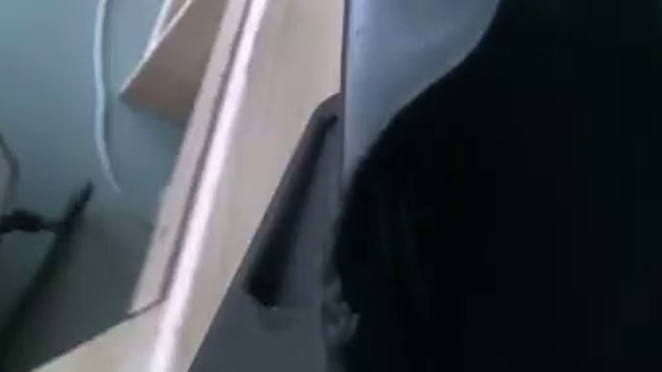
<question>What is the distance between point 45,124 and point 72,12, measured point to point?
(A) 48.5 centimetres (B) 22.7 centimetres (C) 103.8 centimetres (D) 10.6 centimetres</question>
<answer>B</answer>
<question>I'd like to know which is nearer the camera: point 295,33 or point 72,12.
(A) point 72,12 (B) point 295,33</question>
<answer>B</answer>
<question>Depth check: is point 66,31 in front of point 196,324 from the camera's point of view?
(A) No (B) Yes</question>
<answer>A</answer>
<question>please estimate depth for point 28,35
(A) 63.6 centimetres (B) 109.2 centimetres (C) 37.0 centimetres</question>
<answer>B</answer>
